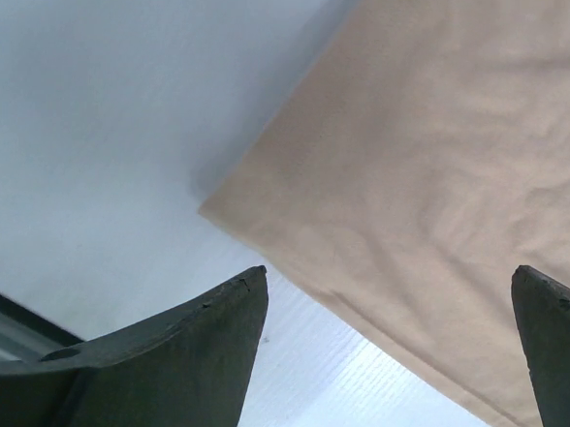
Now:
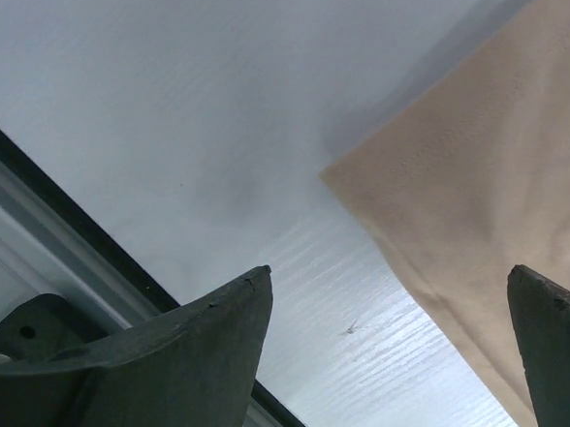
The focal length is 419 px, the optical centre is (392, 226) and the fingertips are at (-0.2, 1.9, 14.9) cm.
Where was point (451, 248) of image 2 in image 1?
[331, 249]
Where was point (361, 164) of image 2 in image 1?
[232, 194]
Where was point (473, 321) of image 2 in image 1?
[369, 307]
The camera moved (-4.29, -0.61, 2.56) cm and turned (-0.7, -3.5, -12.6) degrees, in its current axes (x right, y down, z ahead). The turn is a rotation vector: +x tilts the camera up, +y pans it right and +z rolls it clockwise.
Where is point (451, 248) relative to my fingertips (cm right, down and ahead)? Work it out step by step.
Match in image 1: (331, 249)
Lens distortion: small
With the camera's turn undone = (331, 249) rotated by (0.7, 3.5, 12.6) degrees = (354, 233)
Disparity in x = 354 − 451 = -97 px
Pixels from centre = 354 − 392 = -38 px
Depth = (focal length × move right − pixels from centre × move ahead) ÷ disparity = (419 × (-4.29) − (-38) × 2.56) ÷ (-97) = (-1797.51 − (-97.28)) ÷ (-97) = -1700.23 ÷ (-97) = 17.5 cm
Right of the camera = (x − centre x) × depth ÷ focal length = (451 − 392) × 17.5 ÷ 419 = 2.5 cm
Down from the camera = (y − centre y) × depth ÷ focal length = (248 − 226) × 17.5 ÷ 419 = 0.9 cm
From the fingertips = (right, down, depth) − fingertips = (2.5, 0.9, 17.5) − (-0.2, 1.9, 14.9) = (2.7, -1.0, 2.6) cm
Would the fingertips close on that exact spot? no
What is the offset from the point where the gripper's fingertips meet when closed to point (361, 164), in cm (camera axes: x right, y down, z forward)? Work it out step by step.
Match in image 1: (232, 194)
Lens distortion: small
With the camera's turn undone = (232, 194) rotated by (0.7, 3.5, 12.6) degrees = (271, 159)
Disparity in x = 271 − 361 = -90 px
Pixels from centre = 271 − 392 = -121 px
Depth = (focal length × move right − pixels from centre × move ahead) ÷ disparity = (419 × (-4.29) − (-121) × 2.56) ÷ (-90) = (-1797.51 − (-309.76)) ÷ (-90) = -1487.75 ÷ (-90) = 16.5 cm
Right of the camera = (x − centre x) × depth ÷ focal length = (361 − 392) × 16.5 ÷ 419 = -1.2 cm
Down from the camera = (y − centre y) × depth ÷ focal length = (164 − 226) × 16.5 ÷ 419 = -2.4 cm
From the fingertips = (right, down, depth) − fingertips = (-1.2, -2.4, 16.5) − (-0.2, 1.9, 14.9) = (-1.0, -4.3, 1.6) cm
Would the fingertips close on that exact spot? no
